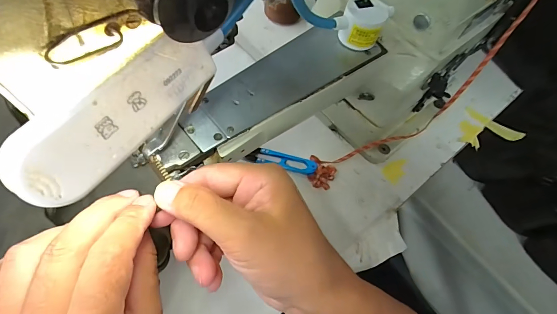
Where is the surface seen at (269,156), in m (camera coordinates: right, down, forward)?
(-0.011, -0.001, 0.381)

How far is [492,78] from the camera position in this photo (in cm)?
51.6

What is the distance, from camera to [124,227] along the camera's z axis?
168 millimetres

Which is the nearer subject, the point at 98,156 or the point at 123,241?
the point at 98,156

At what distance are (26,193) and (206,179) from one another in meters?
0.127

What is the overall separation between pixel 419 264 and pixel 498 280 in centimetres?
17.1

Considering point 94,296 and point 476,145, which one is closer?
point 94,296

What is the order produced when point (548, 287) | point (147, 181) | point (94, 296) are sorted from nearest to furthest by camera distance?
1. point (94, 296)
2. point (147, 181)
3. point (548, 287)

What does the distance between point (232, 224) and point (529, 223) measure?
22.88 inches

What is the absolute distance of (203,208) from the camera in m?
0.183

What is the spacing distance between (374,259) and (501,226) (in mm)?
392

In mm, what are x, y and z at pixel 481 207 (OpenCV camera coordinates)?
(393, 97, 630)

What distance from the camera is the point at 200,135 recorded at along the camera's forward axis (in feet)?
0.763

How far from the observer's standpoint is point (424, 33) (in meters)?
0.290

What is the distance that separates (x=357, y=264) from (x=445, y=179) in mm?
361

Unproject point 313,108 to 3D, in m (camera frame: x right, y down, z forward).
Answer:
(0.031, -0.043, 0.280)

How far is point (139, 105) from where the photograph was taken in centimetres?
10.6

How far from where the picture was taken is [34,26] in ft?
0.283

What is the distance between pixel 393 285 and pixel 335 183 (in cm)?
22.7

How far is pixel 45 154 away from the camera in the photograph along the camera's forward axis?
0.087 m

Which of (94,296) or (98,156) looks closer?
(98,156)

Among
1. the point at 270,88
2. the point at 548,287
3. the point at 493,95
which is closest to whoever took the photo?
the point at 270,88

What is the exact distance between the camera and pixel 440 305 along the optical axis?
76.4cm
